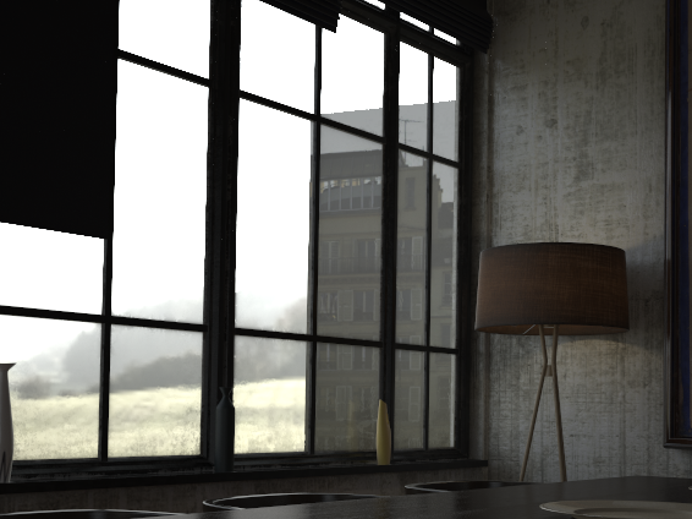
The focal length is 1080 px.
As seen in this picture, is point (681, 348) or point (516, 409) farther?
point (516, 409)

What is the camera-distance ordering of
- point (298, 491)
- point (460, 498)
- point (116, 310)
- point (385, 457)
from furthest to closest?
point (385, 457), point (298, 491), point (116, 310), point (460, 498)

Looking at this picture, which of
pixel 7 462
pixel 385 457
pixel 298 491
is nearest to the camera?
pixel 7 462

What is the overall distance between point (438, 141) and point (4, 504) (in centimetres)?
322

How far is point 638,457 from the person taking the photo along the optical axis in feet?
17.7

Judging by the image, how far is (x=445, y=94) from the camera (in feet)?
19.9

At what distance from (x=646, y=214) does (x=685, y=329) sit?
2.11 ft

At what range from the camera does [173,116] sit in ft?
14.8

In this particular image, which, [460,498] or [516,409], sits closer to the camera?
[460,498]

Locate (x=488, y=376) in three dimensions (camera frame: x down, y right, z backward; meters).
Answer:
(0.65, 0.80, -6.01)

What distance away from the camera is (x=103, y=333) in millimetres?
4147

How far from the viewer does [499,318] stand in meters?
5.11

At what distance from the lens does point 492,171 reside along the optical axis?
6168mm

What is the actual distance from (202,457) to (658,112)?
2.90 m

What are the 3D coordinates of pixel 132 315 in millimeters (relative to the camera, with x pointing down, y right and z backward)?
(220, -836, -4265)

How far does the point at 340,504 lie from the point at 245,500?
48cm

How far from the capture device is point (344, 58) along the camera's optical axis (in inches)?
212

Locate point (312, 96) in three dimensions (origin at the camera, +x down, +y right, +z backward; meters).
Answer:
(-0.76, -0.16, -5.20)

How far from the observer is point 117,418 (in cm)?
417

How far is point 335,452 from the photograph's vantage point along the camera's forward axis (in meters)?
5.13

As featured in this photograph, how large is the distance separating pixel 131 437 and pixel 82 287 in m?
0.62

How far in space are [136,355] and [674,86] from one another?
9.72ft

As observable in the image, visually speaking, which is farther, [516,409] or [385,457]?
[516,409]
